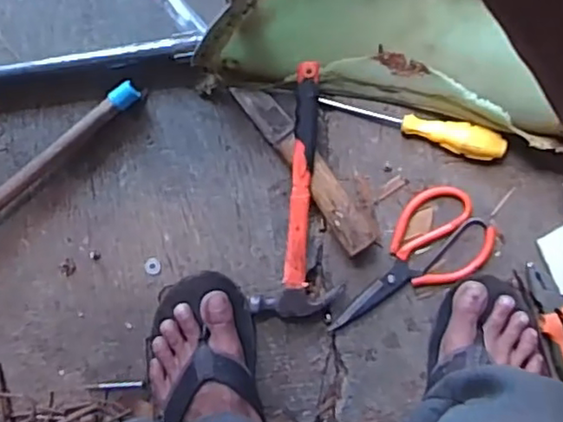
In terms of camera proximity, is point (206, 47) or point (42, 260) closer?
point (206, 47)

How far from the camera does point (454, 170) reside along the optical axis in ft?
2.170

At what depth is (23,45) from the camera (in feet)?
2.213

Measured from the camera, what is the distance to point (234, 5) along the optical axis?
554mm

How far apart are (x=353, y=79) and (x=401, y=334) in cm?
27.8

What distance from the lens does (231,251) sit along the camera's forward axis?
0.680 metres

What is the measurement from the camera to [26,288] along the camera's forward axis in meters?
0.697

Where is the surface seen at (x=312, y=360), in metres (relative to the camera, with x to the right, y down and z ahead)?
(0.035, 0.164, 0.692)

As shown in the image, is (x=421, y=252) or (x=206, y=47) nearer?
(x=206, y=47)

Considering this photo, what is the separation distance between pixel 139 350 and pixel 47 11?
0.375 meters

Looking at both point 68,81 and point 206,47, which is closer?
point 206,47

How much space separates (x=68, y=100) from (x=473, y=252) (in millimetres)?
456

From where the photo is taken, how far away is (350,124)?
0.667m

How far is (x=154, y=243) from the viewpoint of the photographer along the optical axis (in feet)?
2.246

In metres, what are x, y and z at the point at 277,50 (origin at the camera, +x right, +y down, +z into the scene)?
(-0.004, -0.155, 0.612)

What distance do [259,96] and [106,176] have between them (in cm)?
18.6

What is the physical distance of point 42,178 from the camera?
0.684m

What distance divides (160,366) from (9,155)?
0.279m

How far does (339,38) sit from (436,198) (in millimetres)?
195

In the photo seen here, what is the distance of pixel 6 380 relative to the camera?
0.704 metres

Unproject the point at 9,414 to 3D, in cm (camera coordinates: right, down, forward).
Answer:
(-29.8, 22.4, 70.0)
